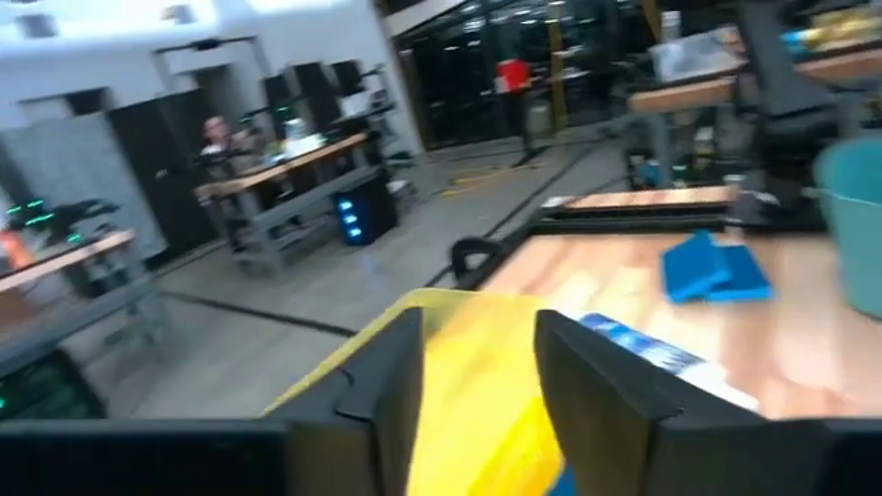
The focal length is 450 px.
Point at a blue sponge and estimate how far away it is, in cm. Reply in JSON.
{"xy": [696, 270], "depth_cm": 50.2}
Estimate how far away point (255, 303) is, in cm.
323.9
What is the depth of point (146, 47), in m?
4.146
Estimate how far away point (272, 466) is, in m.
0.035
